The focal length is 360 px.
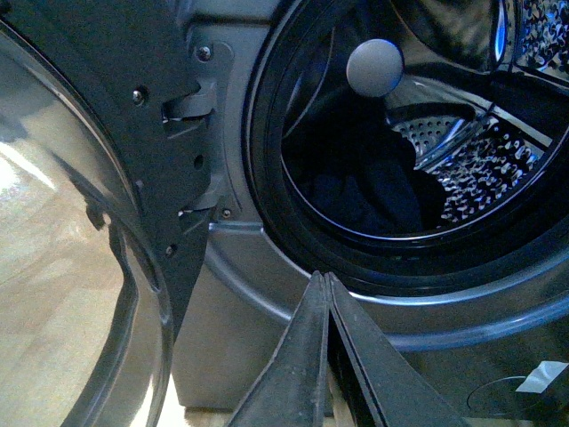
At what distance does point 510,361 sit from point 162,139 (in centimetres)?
52.2

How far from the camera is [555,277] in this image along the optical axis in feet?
1.350

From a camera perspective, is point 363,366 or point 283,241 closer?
point 363,366

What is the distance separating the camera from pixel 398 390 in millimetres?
60

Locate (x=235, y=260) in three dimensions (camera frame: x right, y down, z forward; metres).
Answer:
(-0.055, 0.046, 0.398)

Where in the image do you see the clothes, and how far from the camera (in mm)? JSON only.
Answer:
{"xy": [369, 190], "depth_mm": 585}

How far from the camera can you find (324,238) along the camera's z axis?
429 millimetres

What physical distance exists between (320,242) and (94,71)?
0.944ft

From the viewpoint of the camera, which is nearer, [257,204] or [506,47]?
[257,204]

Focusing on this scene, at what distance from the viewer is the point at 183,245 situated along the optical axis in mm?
304

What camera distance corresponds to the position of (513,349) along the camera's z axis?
1.527 feet

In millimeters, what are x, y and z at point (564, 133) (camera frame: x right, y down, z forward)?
(325, -98, 408)

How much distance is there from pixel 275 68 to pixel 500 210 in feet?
1.225

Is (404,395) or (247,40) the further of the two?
(247,40)

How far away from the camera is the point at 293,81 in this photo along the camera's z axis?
0.291 meters

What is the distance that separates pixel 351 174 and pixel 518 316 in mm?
322

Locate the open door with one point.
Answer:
(72,223)

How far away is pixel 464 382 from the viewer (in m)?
0.514

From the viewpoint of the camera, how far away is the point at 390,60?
69.8 centimetres
